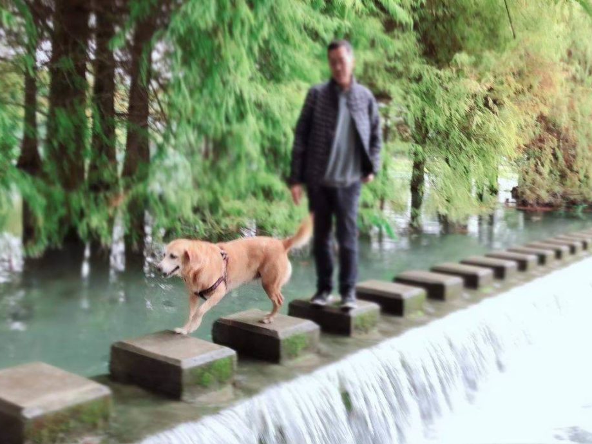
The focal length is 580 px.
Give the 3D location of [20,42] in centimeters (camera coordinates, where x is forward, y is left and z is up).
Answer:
(445, 209, 136)

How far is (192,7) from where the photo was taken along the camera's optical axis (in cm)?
418

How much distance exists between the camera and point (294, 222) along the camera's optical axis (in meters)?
5.23

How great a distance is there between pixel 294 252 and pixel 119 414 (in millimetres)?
4268

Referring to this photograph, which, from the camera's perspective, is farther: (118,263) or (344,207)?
(118,263)

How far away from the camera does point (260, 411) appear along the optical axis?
88.4 inches

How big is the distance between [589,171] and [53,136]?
8727mm

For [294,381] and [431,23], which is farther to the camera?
[431,23]

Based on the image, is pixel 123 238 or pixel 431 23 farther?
pixel 431 23

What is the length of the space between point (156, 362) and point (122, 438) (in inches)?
14.5

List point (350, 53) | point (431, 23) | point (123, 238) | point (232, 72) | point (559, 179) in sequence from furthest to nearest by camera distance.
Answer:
point (559, 179), point (431, 23), point (123, 238), point (232, 72), point (350, 53)

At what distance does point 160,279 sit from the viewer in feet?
16.9

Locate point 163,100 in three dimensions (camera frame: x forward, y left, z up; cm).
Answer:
(489, 111, 102)

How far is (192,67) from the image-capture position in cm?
451

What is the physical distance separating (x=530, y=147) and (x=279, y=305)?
19.9 feet

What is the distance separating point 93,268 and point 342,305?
347 cm

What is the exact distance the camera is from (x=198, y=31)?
4339 millimetres

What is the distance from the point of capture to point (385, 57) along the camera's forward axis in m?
7.00

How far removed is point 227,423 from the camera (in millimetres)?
2104

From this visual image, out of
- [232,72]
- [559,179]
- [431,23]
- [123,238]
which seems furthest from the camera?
[559,179]

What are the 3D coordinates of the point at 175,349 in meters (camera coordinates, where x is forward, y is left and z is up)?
(2.25, 0.46, -0.49)

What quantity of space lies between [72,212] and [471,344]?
3.38 metres

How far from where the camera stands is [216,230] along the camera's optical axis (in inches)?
195
